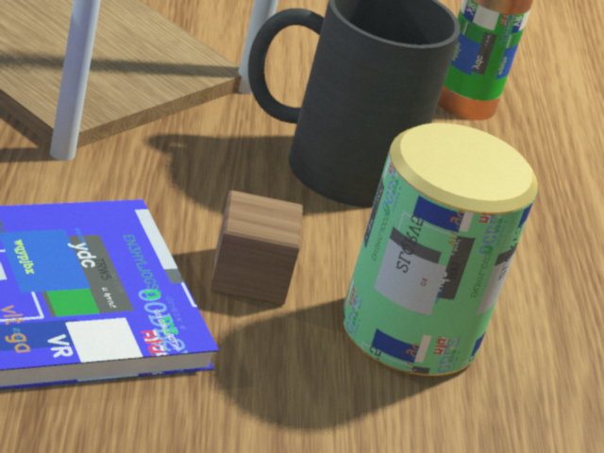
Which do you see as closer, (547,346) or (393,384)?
(393,384)

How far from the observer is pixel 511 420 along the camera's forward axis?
0.79m

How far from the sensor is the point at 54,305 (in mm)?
767

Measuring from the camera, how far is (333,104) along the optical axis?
0.89 meters

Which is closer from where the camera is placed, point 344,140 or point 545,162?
point 344,140

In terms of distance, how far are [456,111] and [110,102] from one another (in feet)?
0.77

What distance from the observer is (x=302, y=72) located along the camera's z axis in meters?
1.04

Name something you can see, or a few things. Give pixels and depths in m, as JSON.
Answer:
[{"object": "mug", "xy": [359, 88], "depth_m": 0.878}, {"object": "block", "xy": [257, 247], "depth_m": 0.807}]

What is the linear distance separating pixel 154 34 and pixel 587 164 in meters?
0.29

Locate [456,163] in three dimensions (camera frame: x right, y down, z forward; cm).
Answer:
(7.4, -3.0, 76.6)

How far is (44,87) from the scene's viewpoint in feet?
3.05

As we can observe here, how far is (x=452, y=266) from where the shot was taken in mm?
761

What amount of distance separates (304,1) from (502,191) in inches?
15.81

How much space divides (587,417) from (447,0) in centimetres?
45.0

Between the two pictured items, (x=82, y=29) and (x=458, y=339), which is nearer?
(x=458, y=339)

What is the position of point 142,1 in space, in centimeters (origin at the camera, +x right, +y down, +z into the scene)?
(-10.7, -15.1, 106.7)

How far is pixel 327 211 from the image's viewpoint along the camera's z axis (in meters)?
0.91

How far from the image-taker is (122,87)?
94.9cm
